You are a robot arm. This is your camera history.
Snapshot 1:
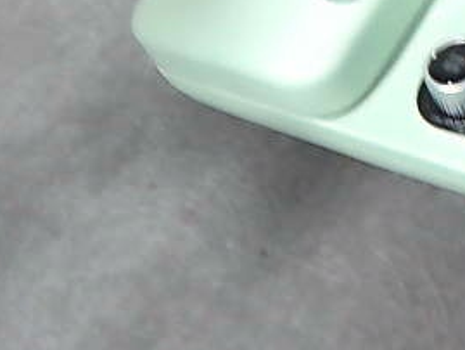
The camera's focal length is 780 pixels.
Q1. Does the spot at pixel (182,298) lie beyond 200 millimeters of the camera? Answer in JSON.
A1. {"answer": true}

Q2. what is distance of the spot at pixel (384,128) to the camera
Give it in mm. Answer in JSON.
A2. {"answer_mm": 384}

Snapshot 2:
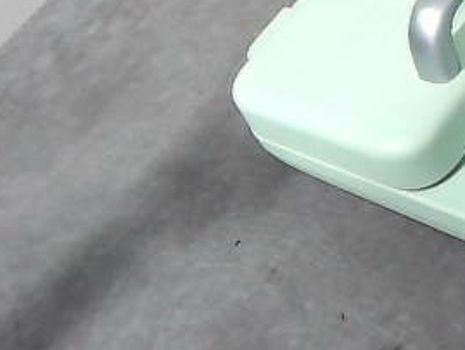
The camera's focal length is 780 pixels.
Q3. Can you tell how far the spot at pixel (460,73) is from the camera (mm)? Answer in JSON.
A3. {"answer_mm": 398}

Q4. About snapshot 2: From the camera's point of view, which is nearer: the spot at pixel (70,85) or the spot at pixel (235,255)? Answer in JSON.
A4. {"answer": "spot at pixel (235,255)"}

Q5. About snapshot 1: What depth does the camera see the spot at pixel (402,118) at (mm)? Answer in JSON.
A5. {"answer_mm": 382}

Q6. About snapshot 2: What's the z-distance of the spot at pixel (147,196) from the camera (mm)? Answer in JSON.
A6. {"answer_mm": 618}

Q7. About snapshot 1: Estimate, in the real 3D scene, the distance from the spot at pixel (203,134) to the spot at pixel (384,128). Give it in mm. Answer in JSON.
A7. {"answer_mm": 175}

